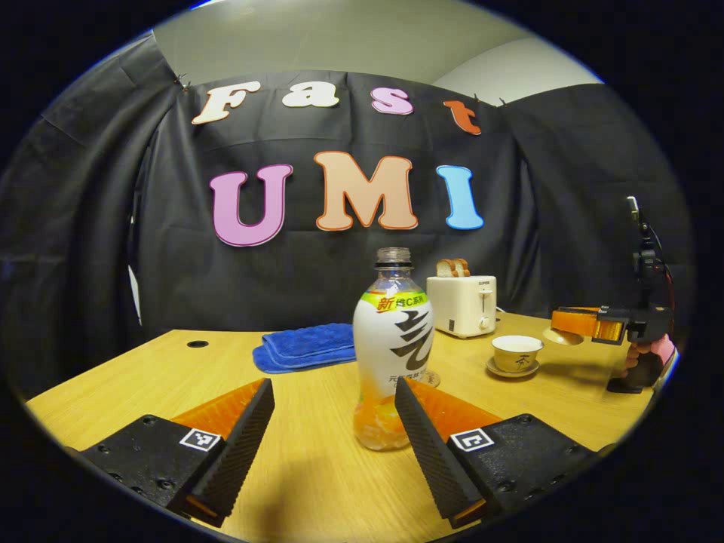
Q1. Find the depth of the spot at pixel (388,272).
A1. 18.1 cm

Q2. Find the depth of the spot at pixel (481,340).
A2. 55.5 cm

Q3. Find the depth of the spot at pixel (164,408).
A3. 19.3 cm

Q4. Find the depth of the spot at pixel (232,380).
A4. 33.3 cm

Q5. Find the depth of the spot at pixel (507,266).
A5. 93.7 cm

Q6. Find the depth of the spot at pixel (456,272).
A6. 67.7 cm

